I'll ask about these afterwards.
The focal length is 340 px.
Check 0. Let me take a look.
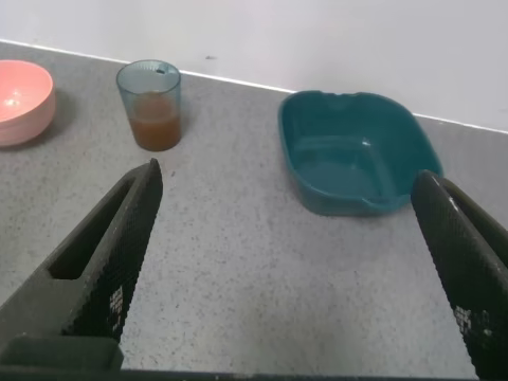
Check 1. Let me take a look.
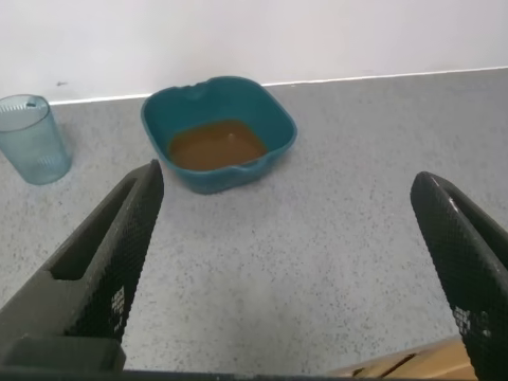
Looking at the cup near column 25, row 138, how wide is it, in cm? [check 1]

Around 8.1 centimetres across.

